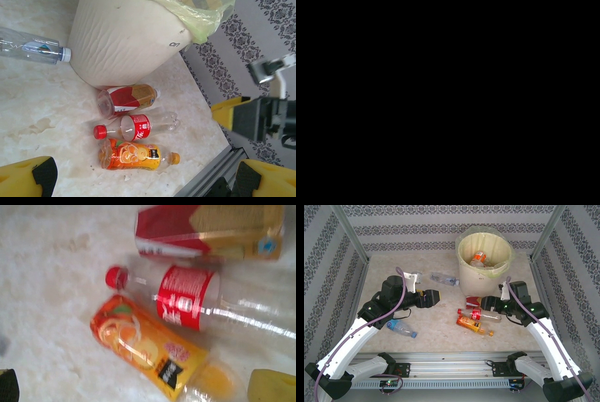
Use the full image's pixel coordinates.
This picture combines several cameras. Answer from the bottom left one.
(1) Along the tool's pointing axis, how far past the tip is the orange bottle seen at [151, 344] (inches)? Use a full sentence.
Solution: Along the tool axis, the orange bottle seen at [151, 344] sits beyond the tool tip by 5 in.
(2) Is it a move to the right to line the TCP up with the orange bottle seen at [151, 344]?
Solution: yep
